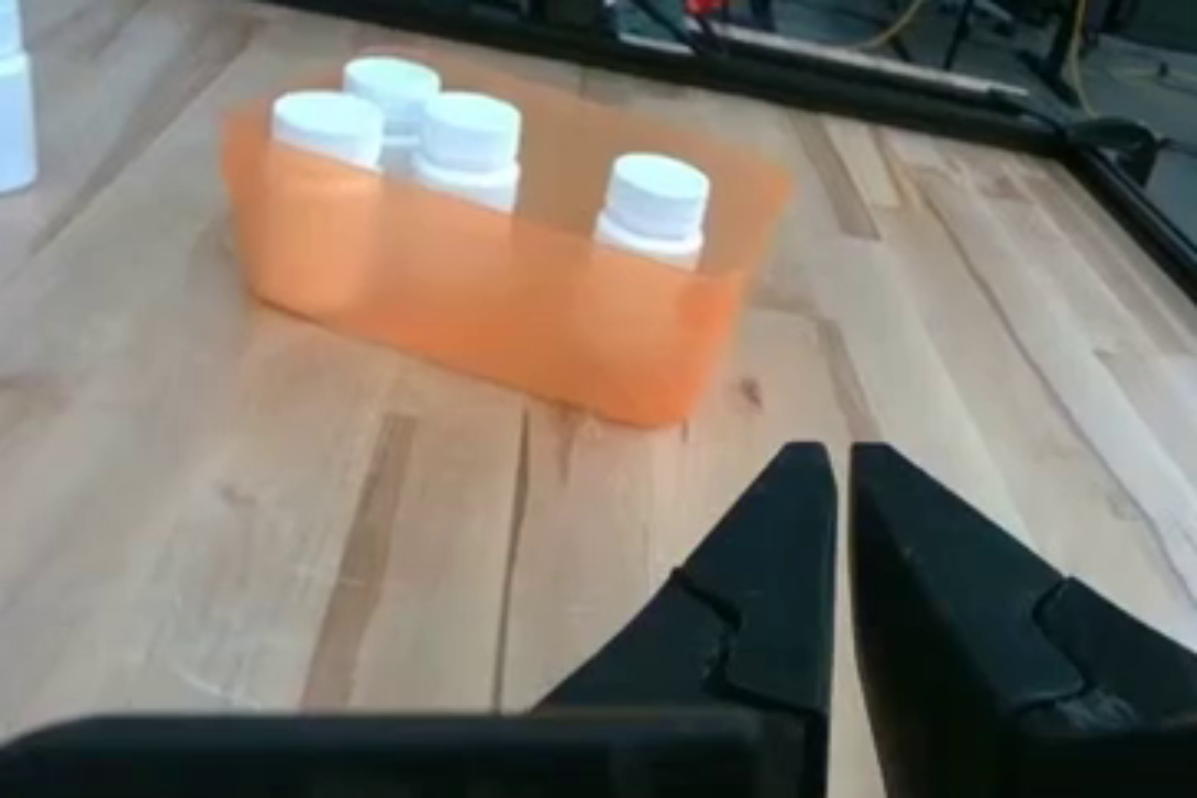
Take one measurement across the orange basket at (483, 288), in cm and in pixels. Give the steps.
Real size ~ 17.8 cm
Opposite edges: (226, 141), (738, 302)
Size in pixels = sqrt((738 - 226)**2 + (302 - 141)**2) = 537 px
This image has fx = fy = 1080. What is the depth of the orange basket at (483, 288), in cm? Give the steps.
Distance = focal length * real size / size in pixels = 1080 * 17.8 / 537 = 35.8 cm
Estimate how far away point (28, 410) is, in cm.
30.9
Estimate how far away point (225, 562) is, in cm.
27.9
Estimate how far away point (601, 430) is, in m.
0.37
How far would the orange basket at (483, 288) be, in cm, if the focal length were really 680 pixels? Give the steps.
Distance = focal length * real size / size in pixels = 680 * 17.8 / 537 = 22.5 cm
